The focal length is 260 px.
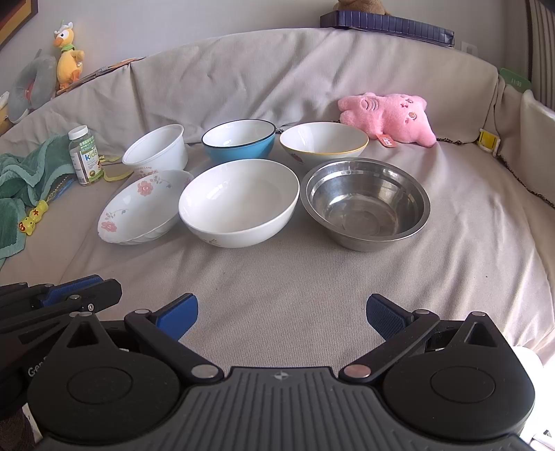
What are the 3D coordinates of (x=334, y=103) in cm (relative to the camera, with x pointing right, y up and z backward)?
(13.6, 33.3, -59.4)

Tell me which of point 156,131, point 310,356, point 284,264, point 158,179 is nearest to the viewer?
point 310,356

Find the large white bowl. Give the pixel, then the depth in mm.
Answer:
[239, 201], 382 mm

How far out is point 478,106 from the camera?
1.766 feet

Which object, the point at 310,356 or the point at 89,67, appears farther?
the point at 89,67

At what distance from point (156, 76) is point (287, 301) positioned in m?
0.663

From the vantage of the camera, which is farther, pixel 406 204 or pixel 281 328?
pixel 406 204

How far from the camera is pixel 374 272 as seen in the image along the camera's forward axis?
29.7cm

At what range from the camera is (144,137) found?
1.657 ft

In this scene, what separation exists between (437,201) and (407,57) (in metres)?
0.443

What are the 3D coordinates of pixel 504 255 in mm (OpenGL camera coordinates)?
(341, -34, -286)

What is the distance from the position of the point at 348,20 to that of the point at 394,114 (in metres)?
0.266

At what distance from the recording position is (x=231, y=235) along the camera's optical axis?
0.278 meters

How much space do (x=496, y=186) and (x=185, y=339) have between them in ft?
2.052

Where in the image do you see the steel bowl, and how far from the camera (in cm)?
(366, 201), 37.8 cm

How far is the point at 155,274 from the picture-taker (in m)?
0.318

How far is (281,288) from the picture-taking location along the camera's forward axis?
0.293 meters

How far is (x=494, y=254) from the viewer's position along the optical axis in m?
0.290

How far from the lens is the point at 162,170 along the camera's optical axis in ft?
1.503
